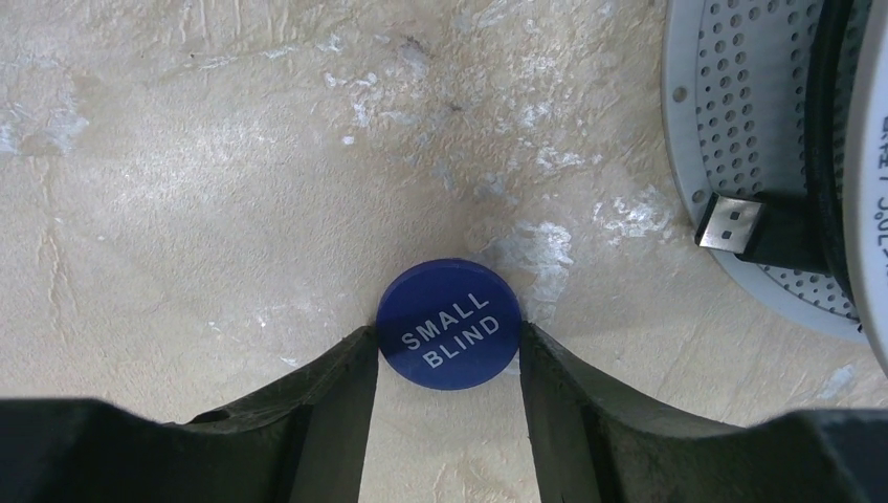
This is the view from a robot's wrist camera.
claw tip to the blue SMALL BLIND button at 448,323 distance	9 mm
